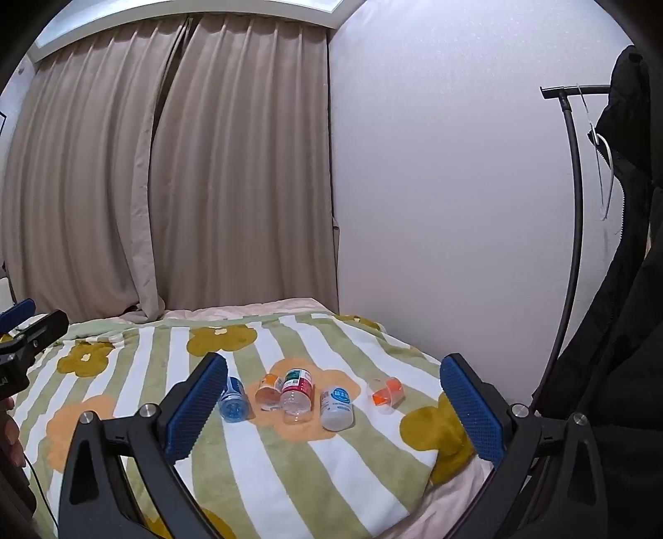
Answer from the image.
camera range to the point at (x=379, y=438) - 15.2 inches.
camera distance difference the point at (x=308, y=194) vs the point at (x=435, y=399) - 31.4 inches.
the point at (x=267, y=330) distance from lens - 31.0 inches.
depth reading for the point at (x=122, y=372) - 20.2 inches.
the point at (x=177, y=211) z-depth - 39.8 inches.
